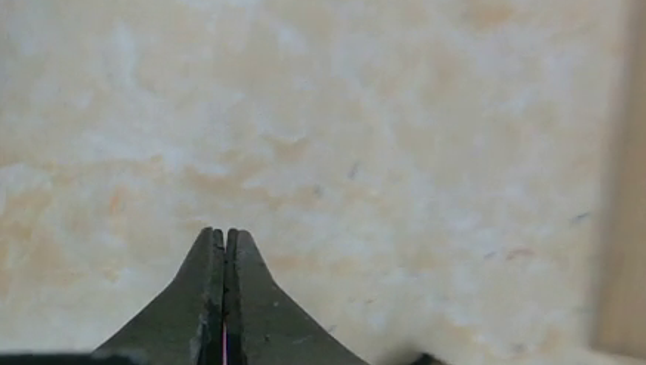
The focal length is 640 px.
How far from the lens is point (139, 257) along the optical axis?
270 mm

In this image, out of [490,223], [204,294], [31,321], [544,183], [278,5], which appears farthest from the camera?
[544,183]

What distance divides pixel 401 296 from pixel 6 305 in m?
0.203

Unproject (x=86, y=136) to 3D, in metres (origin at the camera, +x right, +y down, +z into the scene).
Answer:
(-0.100, -0.019, 0.259)

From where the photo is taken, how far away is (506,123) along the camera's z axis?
415 mm

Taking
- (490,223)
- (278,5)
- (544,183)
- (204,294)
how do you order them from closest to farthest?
(204,294), (278,5), (490,223), (544,183)

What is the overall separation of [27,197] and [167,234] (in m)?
0.063

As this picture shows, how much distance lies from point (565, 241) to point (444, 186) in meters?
0.110

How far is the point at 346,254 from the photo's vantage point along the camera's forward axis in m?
0.335

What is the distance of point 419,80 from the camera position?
1.227 feet

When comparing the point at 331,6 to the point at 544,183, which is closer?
the point at 331,6

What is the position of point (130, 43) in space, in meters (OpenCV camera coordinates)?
(-0.086, -0.062, 0.273)

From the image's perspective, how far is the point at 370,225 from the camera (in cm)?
34.6

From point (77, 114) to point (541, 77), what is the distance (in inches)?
12.04

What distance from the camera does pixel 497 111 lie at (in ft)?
1.348

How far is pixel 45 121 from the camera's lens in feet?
0.815

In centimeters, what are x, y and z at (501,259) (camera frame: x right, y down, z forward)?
(10.4, 4.5, 40.3)

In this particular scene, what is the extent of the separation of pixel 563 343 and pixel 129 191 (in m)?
0.297

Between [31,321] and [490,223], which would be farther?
[490,223]

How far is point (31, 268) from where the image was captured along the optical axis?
0.242m

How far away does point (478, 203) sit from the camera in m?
0.394

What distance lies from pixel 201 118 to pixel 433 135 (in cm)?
14.6

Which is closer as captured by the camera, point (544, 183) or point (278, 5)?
point (278, 5)
